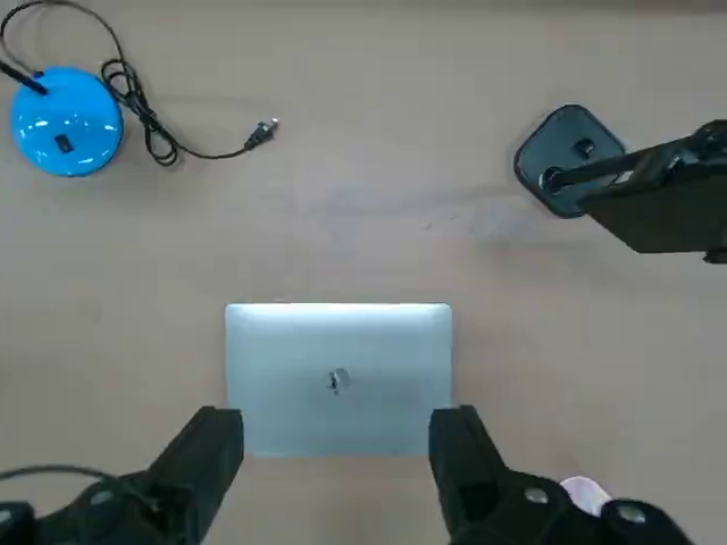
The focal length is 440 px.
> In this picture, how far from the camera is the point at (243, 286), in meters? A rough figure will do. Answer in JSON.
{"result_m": 0.60}
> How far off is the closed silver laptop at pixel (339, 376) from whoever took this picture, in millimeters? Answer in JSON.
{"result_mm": 596}
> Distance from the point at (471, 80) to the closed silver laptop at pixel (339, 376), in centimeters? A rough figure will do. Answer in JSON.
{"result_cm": 43}
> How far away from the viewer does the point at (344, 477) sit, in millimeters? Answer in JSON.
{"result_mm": 613}
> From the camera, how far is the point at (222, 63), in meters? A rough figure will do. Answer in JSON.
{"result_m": 0.57}
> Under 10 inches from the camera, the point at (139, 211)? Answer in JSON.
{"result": false}
